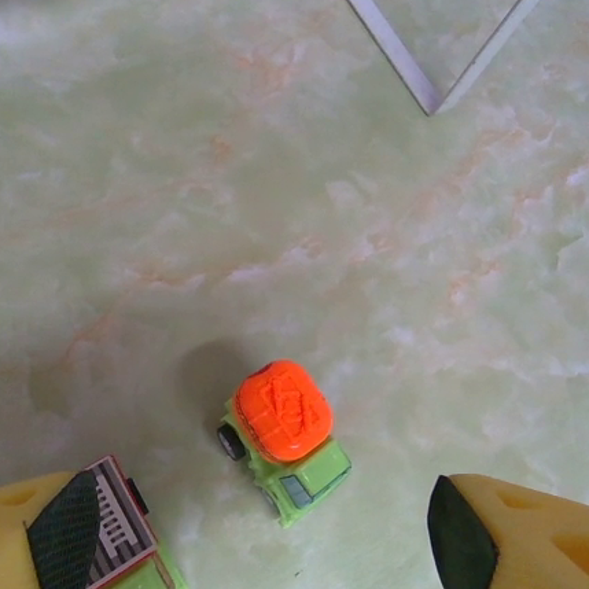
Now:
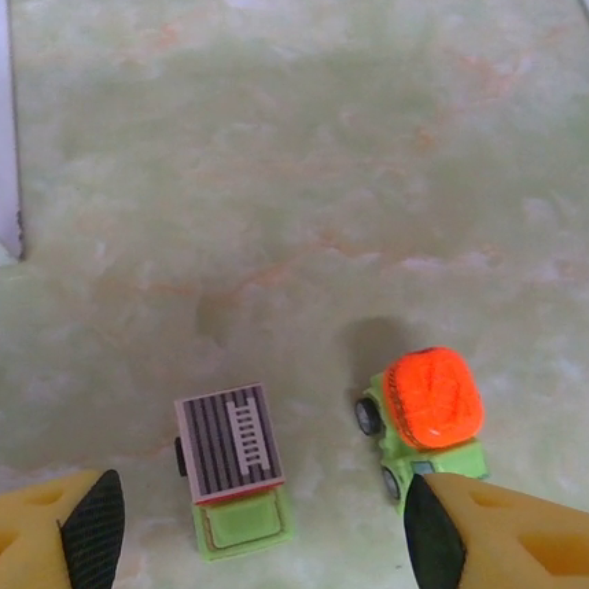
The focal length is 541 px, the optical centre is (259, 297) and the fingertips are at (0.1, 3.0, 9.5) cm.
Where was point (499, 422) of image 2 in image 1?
[354, 405]
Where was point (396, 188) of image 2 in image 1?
[205, 204]
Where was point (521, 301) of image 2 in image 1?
[346, 283]
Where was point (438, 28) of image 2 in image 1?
[209, 30]
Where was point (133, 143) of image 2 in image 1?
out of view
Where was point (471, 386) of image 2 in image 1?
[314, 390]
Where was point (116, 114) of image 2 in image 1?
out of view
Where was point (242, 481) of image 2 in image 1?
[112, 565]
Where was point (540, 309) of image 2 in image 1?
[365, 286]
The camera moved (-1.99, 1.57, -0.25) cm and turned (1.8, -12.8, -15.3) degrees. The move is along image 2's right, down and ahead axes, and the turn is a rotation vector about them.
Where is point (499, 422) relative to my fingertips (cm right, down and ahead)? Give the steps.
Match in image 1: (354, 405)
Lens distortion: small
Without the rotation = (354, 405) rotated by (-1.8, 12.8, 15.3) degrees = (448, 469)
Parallax in x = 448 - 499 = -51 px
Pixels from centre = 448 - 259 = 189 px
Depth = (focal length * move right - pixels from centre * move ahead) / parallax = (541 * (-1.99) - 189 * (-0.25)) / (-51) = (-1076.59 - (-47.25)) / (-51) = -1029.34 / (-51) = 20.2 cm
Right of the camera = (x - centre x) * depth / focal length = (499 - 259) * 20.2 / 541 = 9.0 cm
Down from the camera = (y - centre y) * depth / focal length = (422 - 297) * 20.2 / 541 = 4.7 cm
From the fingertips = (right, down, depth) - fingertips = (9.0, 4.7, 20.2) - (0.1, 3.0, 9.5) = (8.9, 1.7, 10.7) cm
Between the fingers? no
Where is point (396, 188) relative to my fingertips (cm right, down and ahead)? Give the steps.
Match in image 1: (205, 204)
Lens distortion: small
Without the rotation = (205, 204) rotated by (-1.8, 12.8, 15.3) degrees = (349, 226)
Parallax in x = 349 - 396 = -47 px
Pixels from centre = 349 - 259 = 90 px
Depth = (focal length * move right - pixels from centre * move ahead) / parallax = (541 * (-1.99) - 90 * (-0.25)) / (-47) = (-1076.59 - (-22.5)) / (-47) = -1054.09 / (-47) = 22.4 cm
Right of the camera = (x - centre x) * depth / focal length = (396 - 259) * 22.4 / 541 = 5.7 cm
Down from the camera = (y - centre y) * depth / focal length = (188 - 297) * 22.4 / 541 = -4.5 cm
From the fingertips = (right, down, depth) - fingertips = (5.7, -4.5, 22.4) - (0.1, 3.0, 9.5) = (5.6, -7.5, 12.9) cm
Between the fingers? no
